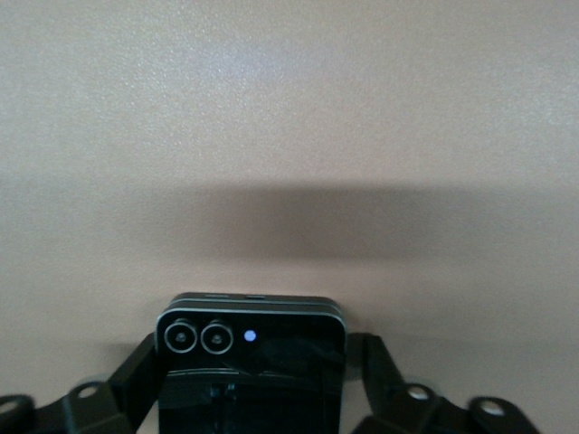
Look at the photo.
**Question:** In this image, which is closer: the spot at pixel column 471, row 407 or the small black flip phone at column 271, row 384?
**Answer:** The spot at pixel column 471, row 407

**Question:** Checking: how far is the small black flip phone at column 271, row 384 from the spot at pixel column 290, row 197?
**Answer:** 7.3 cm

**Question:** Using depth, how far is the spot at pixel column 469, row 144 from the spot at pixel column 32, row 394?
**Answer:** 20.8 cm

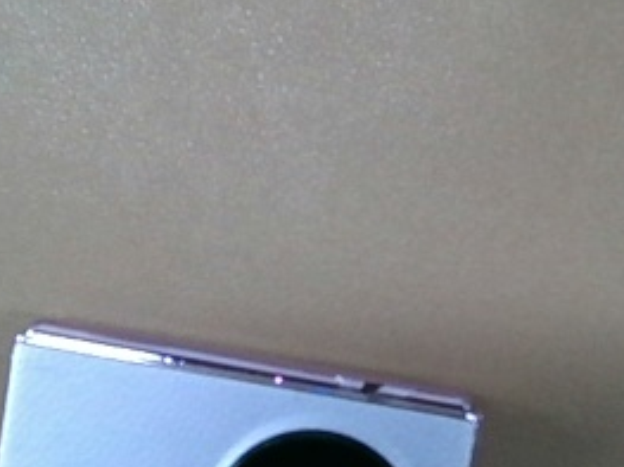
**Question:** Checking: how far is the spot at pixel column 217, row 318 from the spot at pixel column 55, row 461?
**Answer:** 3.5 cm

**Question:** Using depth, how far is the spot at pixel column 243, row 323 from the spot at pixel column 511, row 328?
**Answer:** 4.6 cm

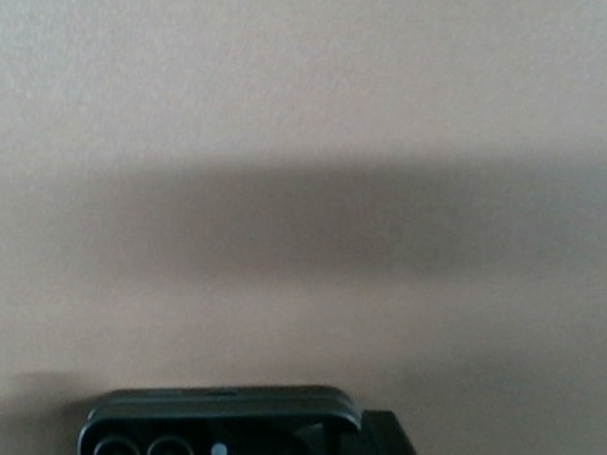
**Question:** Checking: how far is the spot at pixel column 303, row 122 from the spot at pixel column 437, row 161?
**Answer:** 3.6 cm

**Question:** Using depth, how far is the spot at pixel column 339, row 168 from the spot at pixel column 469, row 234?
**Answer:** 3.8 cm

